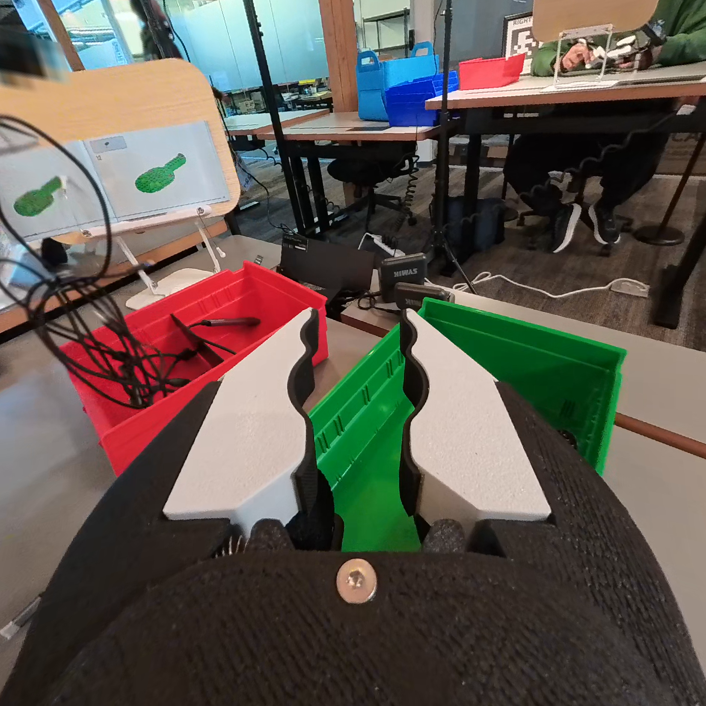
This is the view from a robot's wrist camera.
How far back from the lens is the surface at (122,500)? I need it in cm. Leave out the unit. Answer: 6.7
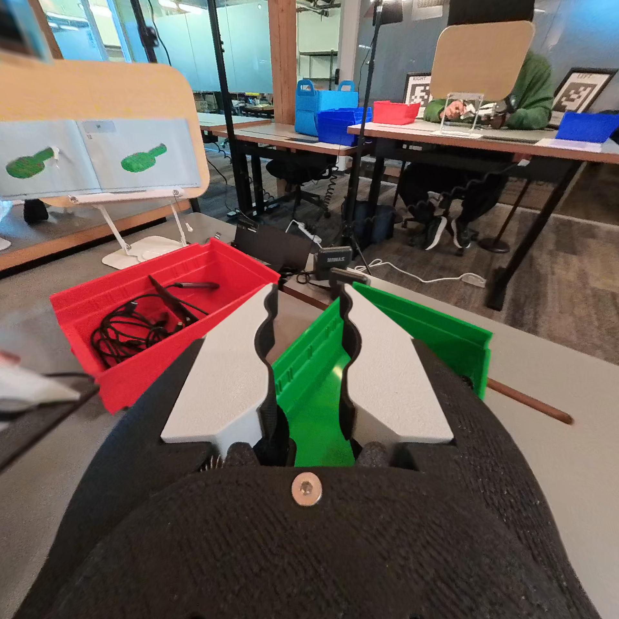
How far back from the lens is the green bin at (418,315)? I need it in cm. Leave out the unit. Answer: 40.0
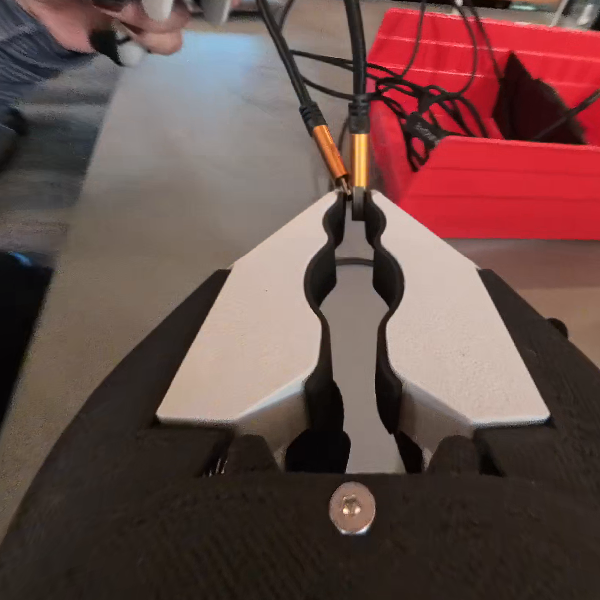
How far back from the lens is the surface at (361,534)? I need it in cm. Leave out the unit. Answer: 5.3
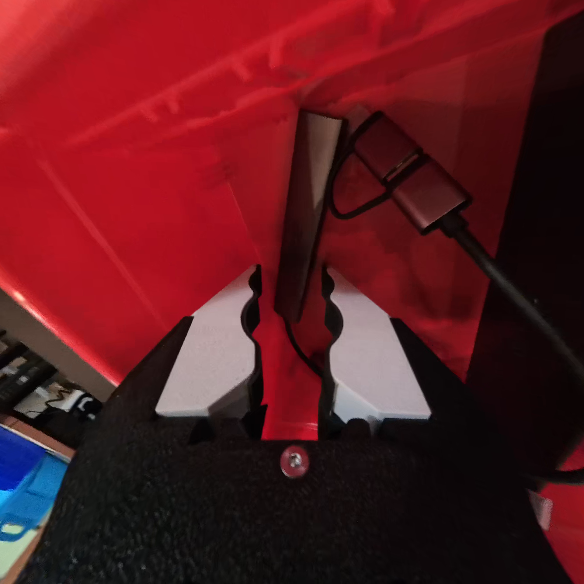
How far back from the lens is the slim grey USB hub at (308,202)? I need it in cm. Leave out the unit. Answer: 12.2
